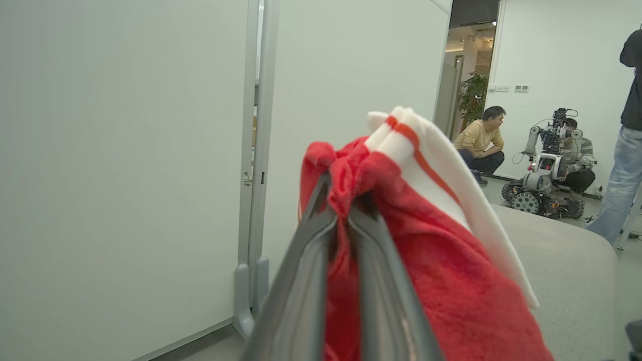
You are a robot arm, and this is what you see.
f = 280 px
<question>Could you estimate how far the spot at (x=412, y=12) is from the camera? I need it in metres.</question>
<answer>Approximately 1.097 m.</answer>
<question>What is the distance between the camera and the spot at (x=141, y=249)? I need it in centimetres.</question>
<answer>Approximately 62.3 cm.</answer>
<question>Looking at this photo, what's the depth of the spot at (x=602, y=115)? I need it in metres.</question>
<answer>Approximately 2.877 m.</answer>
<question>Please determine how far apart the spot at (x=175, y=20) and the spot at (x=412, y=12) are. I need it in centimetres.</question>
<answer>Approximately 94.4 cm.</answer>
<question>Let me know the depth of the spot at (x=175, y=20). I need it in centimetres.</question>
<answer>Approximately 56.2 cm.</answer>
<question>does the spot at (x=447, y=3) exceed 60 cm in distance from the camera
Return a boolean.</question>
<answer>True</answer>
